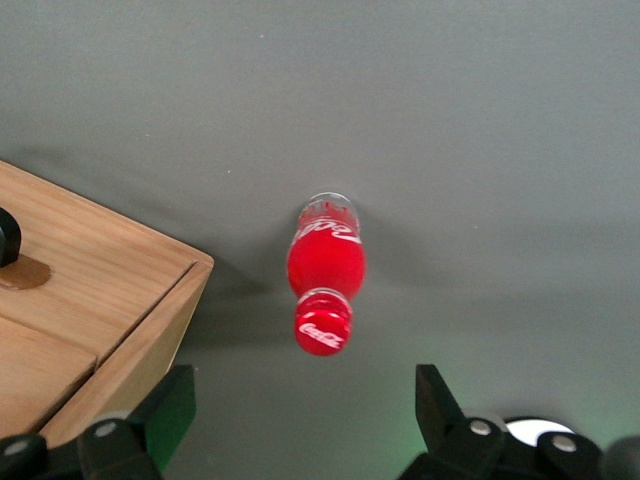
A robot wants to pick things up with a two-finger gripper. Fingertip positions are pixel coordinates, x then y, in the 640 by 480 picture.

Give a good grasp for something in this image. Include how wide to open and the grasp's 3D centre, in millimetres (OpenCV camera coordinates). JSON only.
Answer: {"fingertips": [[277, 300], [367, 302]], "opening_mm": 49, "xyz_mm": [-1, 33, 207]}

